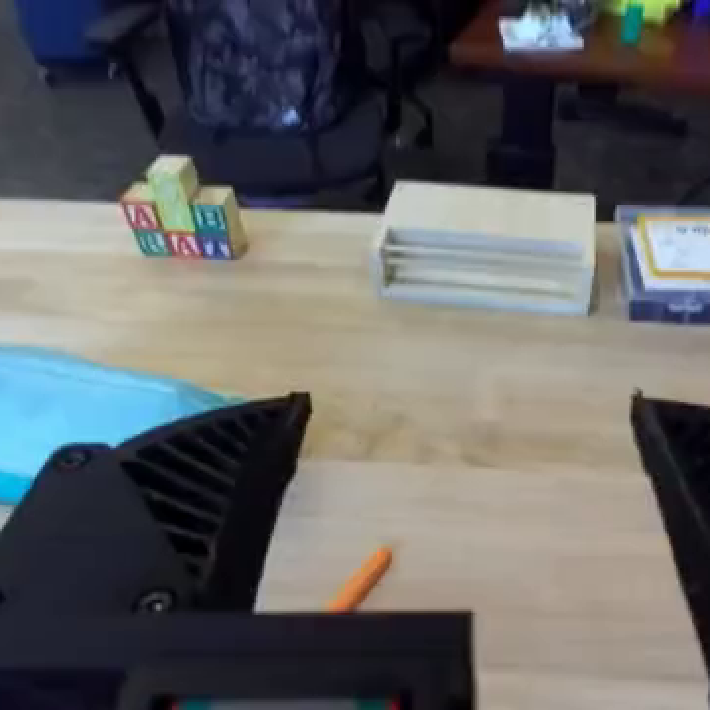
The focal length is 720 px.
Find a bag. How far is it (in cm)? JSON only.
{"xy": [265, 42], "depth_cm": 168.8}
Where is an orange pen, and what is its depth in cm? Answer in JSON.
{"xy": [361, 582], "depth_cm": 41.5}
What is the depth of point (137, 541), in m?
0.120
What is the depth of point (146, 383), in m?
0.419
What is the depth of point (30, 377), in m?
0.422
